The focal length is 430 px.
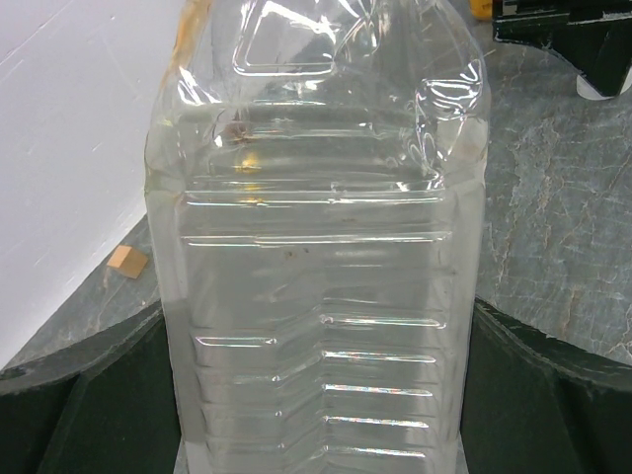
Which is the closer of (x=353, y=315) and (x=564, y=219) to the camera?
(x=353, y=315)

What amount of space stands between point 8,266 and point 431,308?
63.6 centimetres

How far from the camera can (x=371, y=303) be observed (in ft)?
0.319

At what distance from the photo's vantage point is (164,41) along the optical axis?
0.589 m

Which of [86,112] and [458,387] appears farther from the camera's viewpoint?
[86,112]

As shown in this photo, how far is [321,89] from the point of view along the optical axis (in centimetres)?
8.7

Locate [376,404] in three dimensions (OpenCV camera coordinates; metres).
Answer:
(0.015, 0.042, 0.106)

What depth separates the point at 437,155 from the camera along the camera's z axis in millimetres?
87

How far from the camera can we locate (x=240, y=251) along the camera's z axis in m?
0.093

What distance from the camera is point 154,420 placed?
0.104m

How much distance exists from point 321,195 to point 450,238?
29 millimetres

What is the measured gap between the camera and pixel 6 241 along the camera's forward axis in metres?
0.556

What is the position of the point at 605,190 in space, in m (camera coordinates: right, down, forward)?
(0.210, -0.034, 0.300)

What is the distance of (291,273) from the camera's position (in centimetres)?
9.4

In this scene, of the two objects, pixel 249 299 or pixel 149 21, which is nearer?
pixel 249 299

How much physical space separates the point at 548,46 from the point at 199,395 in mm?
336

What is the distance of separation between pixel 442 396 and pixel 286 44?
3.55 inches
